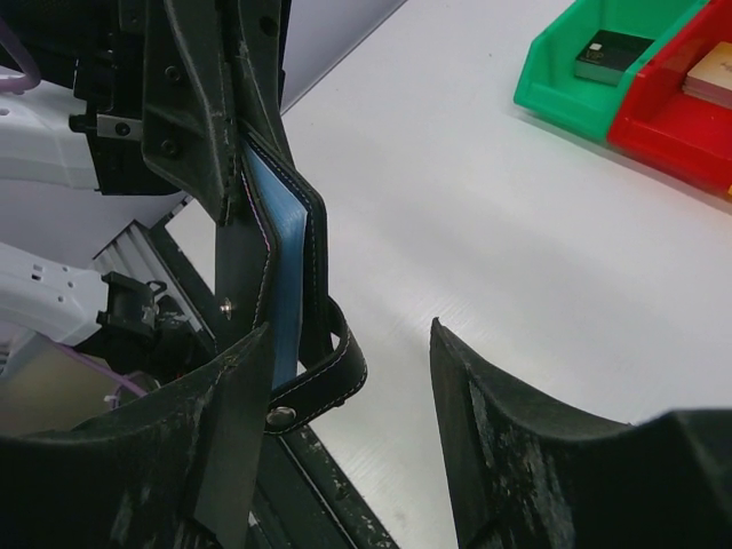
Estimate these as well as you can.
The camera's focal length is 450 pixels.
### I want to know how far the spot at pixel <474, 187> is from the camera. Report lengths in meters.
0.529 meters.

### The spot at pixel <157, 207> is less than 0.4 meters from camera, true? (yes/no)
No

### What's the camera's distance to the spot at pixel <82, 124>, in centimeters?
Estimated at 26.5 centimeters.

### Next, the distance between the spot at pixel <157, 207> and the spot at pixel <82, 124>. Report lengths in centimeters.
roughly 51.2 centimeters

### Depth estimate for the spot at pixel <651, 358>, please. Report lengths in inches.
It's roughly 15.1 inches from the lens.

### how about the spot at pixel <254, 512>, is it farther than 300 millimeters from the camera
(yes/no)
Yes

